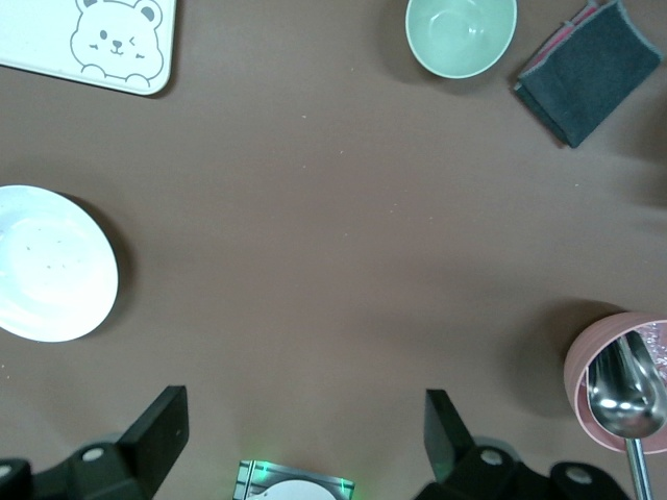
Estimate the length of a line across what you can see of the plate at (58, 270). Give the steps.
True size ≈ 21.1 cm
Edges: (58, 195), (58, 341)
Size in the image = 341 − 195 = 146 px
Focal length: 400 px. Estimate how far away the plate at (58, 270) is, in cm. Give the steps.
Distance from the camera = focal length × true size / size in the image = 400 × 21.1 / 146 = 57.8 cm
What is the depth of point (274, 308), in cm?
59.5
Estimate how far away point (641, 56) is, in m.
0.48
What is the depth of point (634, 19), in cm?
48.2
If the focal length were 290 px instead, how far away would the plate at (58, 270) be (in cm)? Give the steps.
Distance from the camera = focal length × true size / size in the image = 290 × 21.1 / 146 = 41.9 cm
